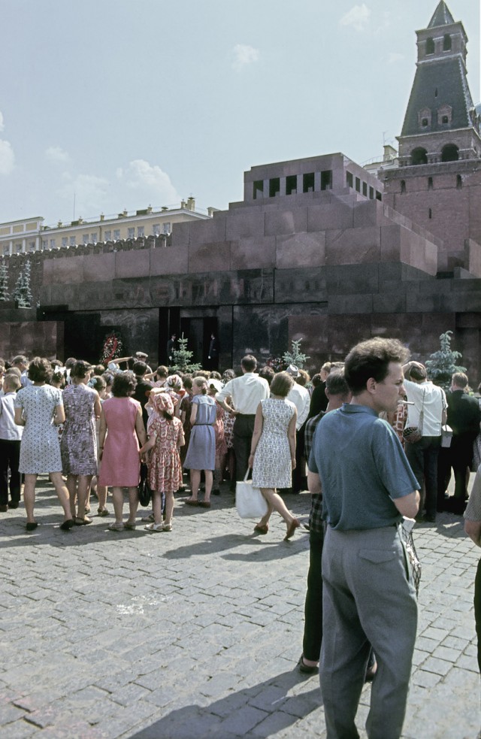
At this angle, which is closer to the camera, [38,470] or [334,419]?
[334,419]

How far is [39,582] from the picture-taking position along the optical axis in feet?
17.6

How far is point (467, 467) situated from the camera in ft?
29.3

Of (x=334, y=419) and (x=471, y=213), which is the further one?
(x=471, y=213)

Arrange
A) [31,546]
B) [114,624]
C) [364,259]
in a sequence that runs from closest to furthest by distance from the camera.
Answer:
[114,624] → [31,546] → [364,259]

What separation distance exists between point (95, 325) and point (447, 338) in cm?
1281

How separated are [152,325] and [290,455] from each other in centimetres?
1610

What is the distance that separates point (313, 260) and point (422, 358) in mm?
4786

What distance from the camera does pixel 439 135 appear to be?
51.4 meters

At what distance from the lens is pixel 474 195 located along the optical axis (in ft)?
162

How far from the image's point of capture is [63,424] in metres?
7.75

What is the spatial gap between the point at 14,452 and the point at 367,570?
658 cm

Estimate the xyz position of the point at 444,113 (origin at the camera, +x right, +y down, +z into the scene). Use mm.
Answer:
(15810, -19799, 51656)

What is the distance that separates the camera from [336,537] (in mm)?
2760

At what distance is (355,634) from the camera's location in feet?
9.07

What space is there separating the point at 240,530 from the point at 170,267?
1613 centimetres

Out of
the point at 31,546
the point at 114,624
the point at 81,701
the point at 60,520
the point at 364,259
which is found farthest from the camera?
the point at 364,259

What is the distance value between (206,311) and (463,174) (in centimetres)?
3575

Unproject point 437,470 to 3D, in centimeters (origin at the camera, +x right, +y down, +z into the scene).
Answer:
(245, 125, 830)

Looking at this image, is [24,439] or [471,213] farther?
[471,213]

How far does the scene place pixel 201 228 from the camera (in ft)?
76.1

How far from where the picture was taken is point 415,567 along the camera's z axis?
285cm

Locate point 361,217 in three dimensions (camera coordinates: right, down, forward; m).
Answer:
(3.65, -4.59, 20.16)
